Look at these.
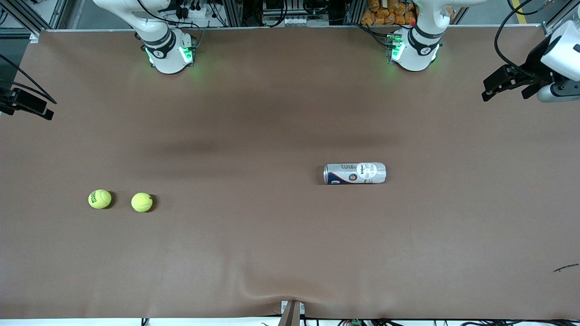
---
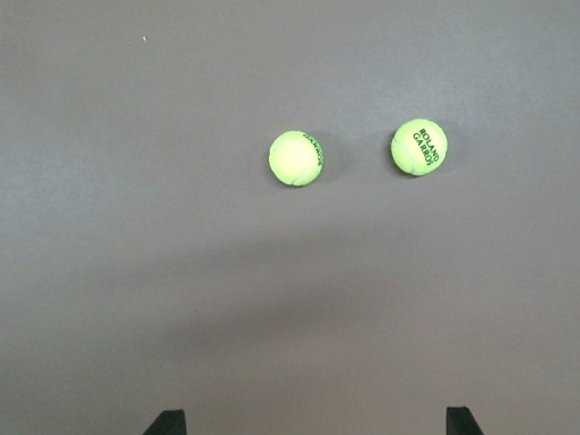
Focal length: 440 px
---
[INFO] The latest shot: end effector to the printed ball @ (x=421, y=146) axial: 38 centimetres.
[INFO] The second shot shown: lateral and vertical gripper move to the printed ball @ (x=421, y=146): Right by 10 centimetres / up by 15 centimetres.
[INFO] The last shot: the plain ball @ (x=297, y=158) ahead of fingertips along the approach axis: 39 centimetres.
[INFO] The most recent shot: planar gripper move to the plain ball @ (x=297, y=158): Left by 4 centimetres / up by 13 centimetres.
